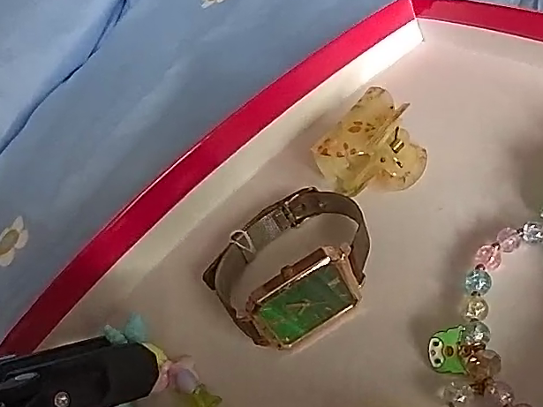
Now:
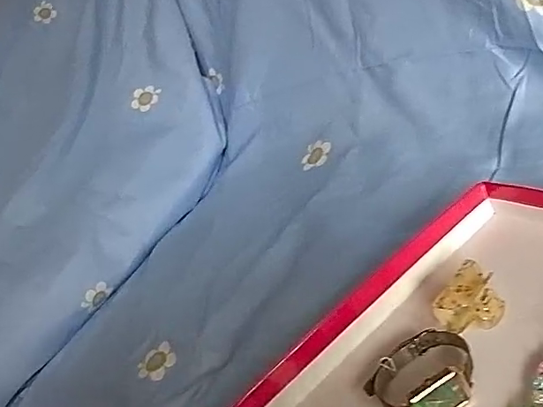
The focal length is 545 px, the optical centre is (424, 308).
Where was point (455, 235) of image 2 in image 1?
[365, 63]
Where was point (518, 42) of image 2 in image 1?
out of view
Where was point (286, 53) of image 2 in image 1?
out of view
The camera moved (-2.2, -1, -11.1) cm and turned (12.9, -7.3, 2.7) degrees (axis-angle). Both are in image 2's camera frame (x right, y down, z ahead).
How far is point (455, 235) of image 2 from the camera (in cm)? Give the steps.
In image 1: (365, 63)
Lens distortion: too large to triangulate
Depth ≈ 37.9 cm
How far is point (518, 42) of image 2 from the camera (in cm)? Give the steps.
In image 1: out of view, so can't triangulate
Depth ≈ 46.8 cm
